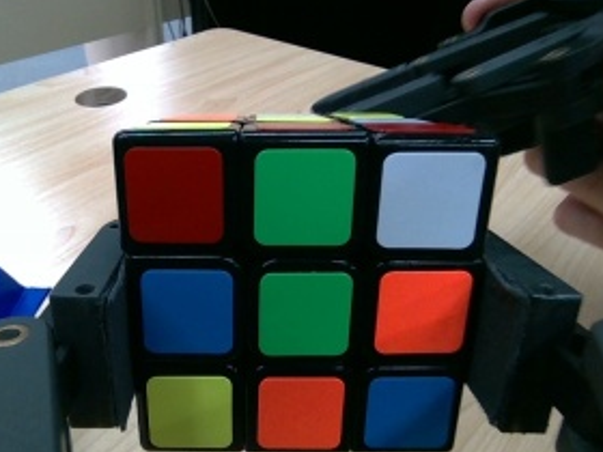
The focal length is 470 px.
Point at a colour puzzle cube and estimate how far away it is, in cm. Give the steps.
Location: (302, 220)
Endpoints: (125, 283), (479, 283)
Apparent size = 479 - 125 = 354 px
Physical size: about 5.9 cm
Depth = focal length * physical size / apparent size = 470 * 5.9 / 354 = 7.8 cm
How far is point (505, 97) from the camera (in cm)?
13.3
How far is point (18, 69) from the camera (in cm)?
154.2
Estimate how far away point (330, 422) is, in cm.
8.3
